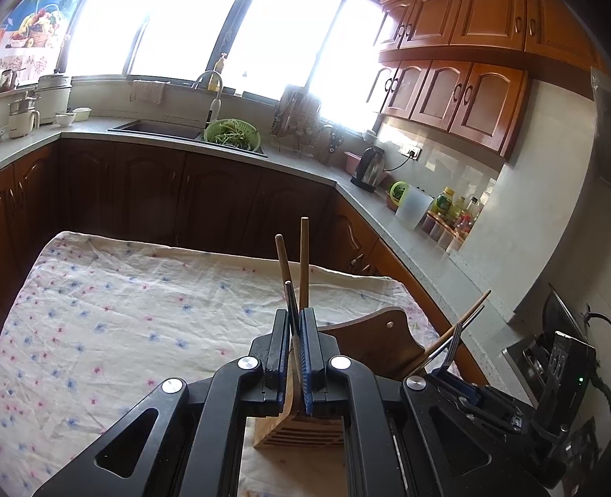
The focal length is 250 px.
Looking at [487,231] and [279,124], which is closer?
[487,231]

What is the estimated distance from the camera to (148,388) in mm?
200

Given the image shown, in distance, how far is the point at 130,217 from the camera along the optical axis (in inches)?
38.62

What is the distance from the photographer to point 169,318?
0.294 meters

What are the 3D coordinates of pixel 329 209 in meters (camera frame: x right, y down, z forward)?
(0.120, -0.190, 1.195)

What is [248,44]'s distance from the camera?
4.009 ft

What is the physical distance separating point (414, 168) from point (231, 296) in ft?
4.762

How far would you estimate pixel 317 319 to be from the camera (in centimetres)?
41.0

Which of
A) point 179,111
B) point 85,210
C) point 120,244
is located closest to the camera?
point 120,244

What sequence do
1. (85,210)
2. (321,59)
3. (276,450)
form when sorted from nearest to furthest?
(276,450) → (85,210) → (321,59)

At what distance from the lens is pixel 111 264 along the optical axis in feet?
1.022

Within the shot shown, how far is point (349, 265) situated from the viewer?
976mm

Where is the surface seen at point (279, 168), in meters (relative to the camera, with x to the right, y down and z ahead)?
(-0.112, -0.363, 1.067)

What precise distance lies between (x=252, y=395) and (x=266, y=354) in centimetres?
1.9

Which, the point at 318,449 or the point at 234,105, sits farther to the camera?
the point at 234,105

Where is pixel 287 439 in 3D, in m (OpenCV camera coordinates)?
(-0.013, 0.174, 0.175)

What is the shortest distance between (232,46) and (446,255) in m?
1.778

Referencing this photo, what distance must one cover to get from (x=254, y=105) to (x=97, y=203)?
3.539ft

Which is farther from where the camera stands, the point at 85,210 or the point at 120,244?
the point at 85,210

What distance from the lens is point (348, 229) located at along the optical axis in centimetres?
102.5

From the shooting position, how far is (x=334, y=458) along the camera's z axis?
21.0 cm

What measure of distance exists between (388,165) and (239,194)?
1.129m

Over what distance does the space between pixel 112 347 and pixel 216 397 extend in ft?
0.898
